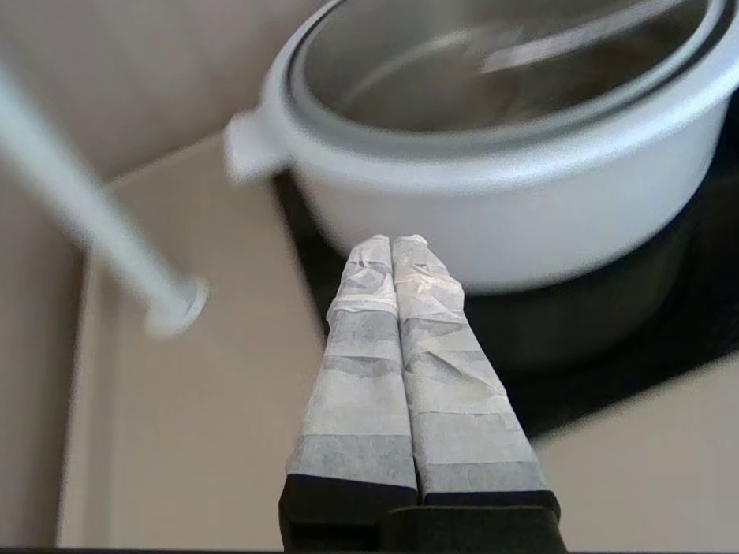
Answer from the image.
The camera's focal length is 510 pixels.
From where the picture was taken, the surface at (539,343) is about 32.8cm away.
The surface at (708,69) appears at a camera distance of 27.6cm.
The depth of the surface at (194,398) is 36.8cm.
